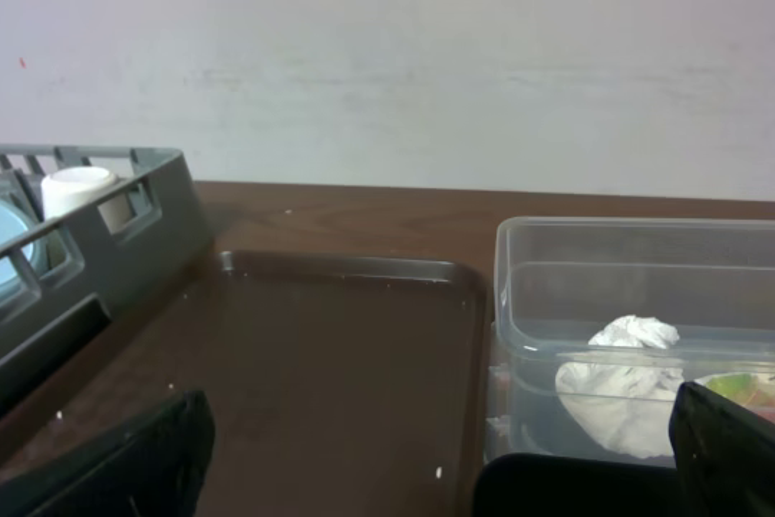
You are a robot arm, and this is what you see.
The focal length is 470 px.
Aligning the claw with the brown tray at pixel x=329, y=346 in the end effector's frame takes 0.08 meters to the left and 0.14 meters down.
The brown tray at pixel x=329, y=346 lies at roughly 0.36 meters from the camera.
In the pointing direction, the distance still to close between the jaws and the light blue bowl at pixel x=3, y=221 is 0.25 meters.
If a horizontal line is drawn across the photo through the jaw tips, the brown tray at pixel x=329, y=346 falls above it.
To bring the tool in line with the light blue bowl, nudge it left.
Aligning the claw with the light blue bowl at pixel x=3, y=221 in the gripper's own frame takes 0.32 meters to the left and 0.05 meters down.
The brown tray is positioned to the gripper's left.
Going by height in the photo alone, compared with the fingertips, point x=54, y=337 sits higher.
